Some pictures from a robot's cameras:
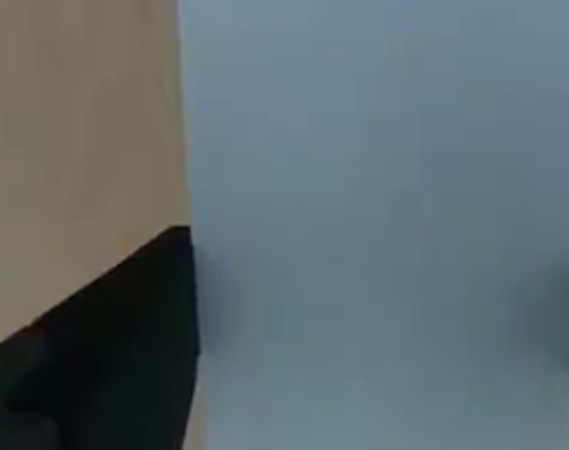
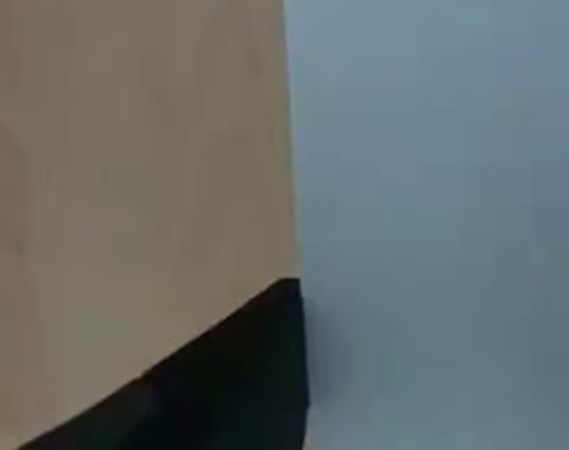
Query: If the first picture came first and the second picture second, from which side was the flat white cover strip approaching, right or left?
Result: left
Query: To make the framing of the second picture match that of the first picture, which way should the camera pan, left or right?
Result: right
